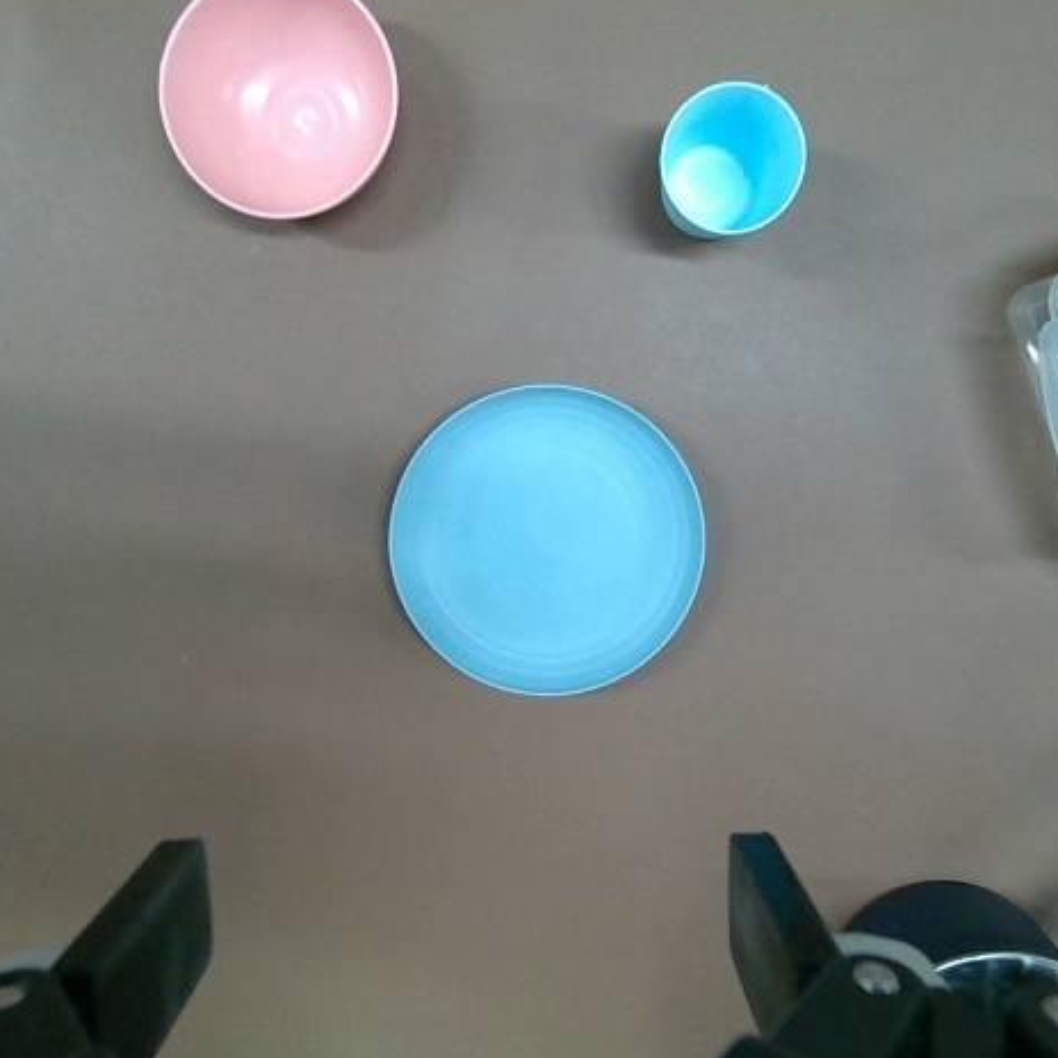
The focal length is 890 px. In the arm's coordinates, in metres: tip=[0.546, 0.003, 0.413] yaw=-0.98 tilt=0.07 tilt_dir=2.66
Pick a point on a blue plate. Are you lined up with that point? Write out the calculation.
Blue plate: at (548, 534)
Where the gripper would land: (544, 523)
Offset right in the picture ≈ 0.002 m
Offset up in the picture ≈ -0.007 m
Picture right, in the arm's axes = (cos(yaw), sin(yaw)) = (cos(-0.98), sin(-0.98)) = (0.557, -0.830)
Picture up, in the arm's axes = (-sin(yaw), cos(yaw)) = (0.830, 0.557)
Move = offset right × picture right + offset up × picture up = 0.002 × (0.557, -0.830) + (-0.007) × (0.830, 0.557) = (-0.005, -0.006) m
Target = tip + move = (0.546, 0.003) + (-0.005, -0.006) = (0.541, -0.003) m
Length of the move = √((-0.005)² + (-0.006)²) = 0.008 m
Lined up (within 0.02 m)? 0.008 < 0.02, so yes
